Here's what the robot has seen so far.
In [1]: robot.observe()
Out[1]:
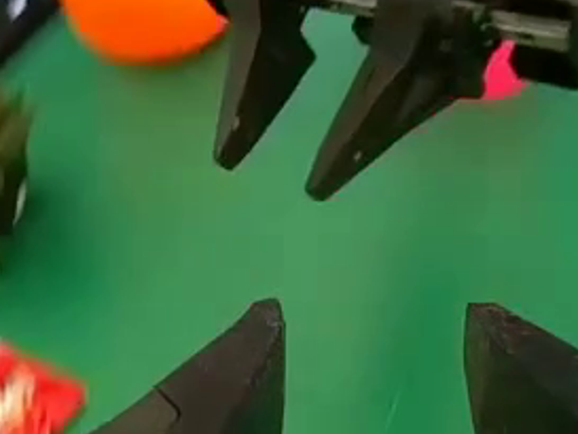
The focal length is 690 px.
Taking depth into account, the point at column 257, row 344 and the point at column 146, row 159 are 0.458m apart.
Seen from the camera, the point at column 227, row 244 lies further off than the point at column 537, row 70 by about 0.201m.
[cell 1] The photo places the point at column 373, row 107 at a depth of 0.243m.
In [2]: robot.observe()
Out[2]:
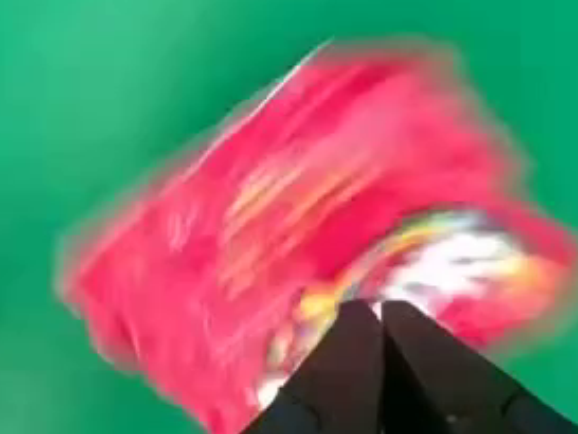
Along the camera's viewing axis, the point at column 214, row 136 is 0.130m out.
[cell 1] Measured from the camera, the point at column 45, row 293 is 0.448m away.
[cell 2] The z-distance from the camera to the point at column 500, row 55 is 0.134m.
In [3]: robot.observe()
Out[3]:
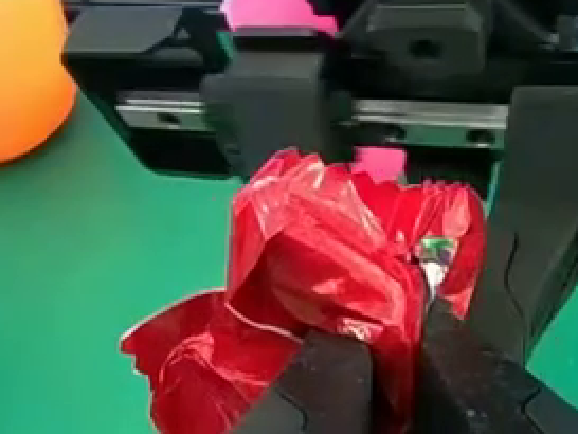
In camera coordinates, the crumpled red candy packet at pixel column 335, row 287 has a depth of 0.099m.
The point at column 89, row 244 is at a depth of 0.456m.
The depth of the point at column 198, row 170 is 0.205m.
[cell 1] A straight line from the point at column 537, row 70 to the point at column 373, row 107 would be 0.072m long.
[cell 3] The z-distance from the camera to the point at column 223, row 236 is 0.453m.
